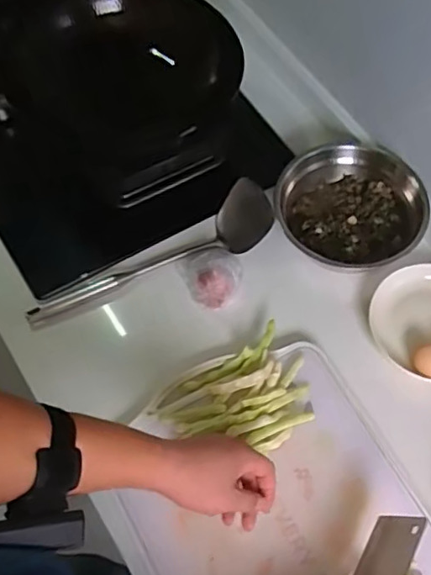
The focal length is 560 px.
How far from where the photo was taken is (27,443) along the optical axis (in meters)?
0.425

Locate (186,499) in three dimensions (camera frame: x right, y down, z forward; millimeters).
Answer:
(-28, 195, 498)

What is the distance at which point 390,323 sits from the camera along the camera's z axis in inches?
30.02

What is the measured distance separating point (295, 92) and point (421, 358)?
0.544 m

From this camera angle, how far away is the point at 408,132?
0.952 m

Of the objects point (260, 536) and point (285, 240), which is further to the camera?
point (285, 240)

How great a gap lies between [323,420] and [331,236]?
276 mm

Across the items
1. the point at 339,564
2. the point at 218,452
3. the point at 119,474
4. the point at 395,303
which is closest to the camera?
the point at 119,474

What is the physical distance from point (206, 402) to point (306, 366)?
5.46 inches

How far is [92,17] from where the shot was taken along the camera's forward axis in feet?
3.060

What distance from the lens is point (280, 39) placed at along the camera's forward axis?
0.997 meters

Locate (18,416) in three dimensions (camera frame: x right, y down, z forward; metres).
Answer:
(-0.148, 0.099, 0.432)

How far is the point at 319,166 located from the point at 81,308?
1.332 feet

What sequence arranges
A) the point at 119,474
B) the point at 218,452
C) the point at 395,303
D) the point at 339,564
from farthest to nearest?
the point at 395,303, the point at 339,564, the point at 218,452, the point at 119,474

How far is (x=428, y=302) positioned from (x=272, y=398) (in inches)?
10.63

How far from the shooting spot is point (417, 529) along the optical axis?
1.703ft

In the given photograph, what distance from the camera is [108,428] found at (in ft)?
1.571

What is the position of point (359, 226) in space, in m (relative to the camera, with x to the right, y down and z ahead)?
(0.209, -0.086, 0.826)

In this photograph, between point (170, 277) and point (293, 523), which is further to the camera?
point (170, 277)

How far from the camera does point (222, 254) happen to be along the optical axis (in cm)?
82.3

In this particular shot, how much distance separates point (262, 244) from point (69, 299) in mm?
279

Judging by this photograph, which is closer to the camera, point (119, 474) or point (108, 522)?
point (119, 474)

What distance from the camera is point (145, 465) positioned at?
0.476m
